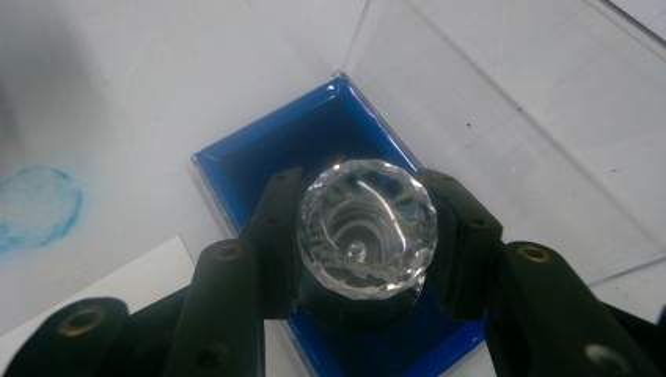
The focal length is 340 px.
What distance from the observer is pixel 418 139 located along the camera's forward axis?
0.584 ft

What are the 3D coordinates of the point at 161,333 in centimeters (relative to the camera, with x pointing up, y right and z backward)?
(-2.7, -3.2, -6.4)

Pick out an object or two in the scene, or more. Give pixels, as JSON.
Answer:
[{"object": "clear faceted knob", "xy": [369, 228]}]

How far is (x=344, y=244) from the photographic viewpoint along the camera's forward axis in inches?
3.36

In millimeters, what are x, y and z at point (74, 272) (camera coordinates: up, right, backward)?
(-39, -118, -155)

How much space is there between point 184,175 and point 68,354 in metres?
0.131

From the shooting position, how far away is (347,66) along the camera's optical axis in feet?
0.645

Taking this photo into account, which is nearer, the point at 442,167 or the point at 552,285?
the point at 552,285

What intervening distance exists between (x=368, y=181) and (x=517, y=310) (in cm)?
4.2

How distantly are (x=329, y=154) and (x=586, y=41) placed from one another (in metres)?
0.173

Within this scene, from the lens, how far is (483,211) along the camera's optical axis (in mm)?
80

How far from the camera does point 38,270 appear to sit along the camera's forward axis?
15.6 cm

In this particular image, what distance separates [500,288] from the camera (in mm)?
71

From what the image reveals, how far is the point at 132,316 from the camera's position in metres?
0.064

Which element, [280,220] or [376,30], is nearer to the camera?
[280,220]

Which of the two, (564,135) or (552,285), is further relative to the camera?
(564,135)

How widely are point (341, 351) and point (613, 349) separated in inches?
3.78

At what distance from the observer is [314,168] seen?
15.7cm
